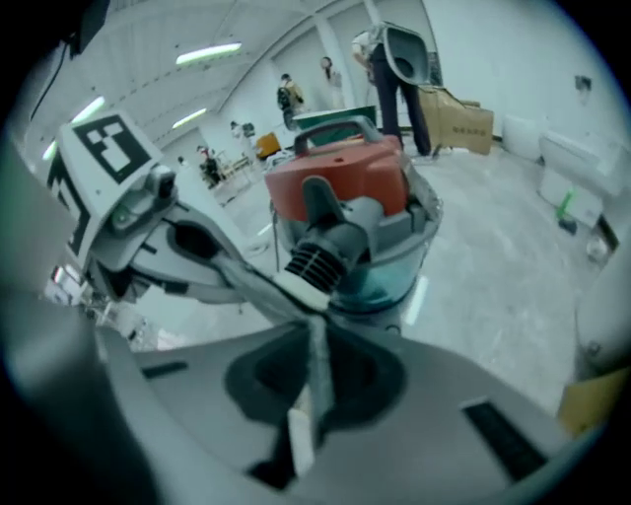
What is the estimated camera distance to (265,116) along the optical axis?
3.42m

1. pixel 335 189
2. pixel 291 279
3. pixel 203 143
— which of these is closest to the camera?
pixel 291 279

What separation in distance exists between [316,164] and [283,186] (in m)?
0.05

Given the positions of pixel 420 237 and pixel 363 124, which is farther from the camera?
pixel 420 237

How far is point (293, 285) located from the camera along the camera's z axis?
4.45 inches

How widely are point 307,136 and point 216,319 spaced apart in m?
0.81

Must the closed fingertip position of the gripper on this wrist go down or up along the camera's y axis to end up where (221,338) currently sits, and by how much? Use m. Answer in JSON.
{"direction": "down", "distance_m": 0.341}

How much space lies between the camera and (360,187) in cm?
14.4

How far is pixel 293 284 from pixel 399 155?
200 mm

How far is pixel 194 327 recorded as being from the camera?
59.5 cm

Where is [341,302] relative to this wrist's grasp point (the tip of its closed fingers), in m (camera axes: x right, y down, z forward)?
(0.055, 0.066, 0.206)

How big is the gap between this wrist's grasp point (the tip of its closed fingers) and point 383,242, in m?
0.12

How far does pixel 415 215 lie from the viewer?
16.5 cm

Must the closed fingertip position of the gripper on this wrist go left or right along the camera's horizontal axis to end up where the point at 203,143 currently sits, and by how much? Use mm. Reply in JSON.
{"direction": "left", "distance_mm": 4867}

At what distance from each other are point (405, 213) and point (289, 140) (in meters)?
4.21

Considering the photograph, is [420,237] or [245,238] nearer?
[420,237]

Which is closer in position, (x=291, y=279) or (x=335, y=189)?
(x=291, y=279)

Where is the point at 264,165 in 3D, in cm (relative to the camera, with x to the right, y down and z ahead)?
(-135.9, -203.9, 324.6)

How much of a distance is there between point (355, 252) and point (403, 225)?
8.3 cm

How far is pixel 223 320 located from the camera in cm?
57.9

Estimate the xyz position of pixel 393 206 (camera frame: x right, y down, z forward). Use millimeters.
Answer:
(88, -49, 162)

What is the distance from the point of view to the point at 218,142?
4581 millimetres

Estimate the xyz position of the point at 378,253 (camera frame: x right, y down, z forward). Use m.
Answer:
(0.072, 0.007, 0.176)

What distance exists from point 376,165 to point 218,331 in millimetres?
807

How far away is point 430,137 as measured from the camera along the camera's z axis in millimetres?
1174

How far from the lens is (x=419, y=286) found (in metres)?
0.43

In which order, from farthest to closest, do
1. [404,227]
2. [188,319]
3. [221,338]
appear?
[188,319]
[221,338]
[404,227]
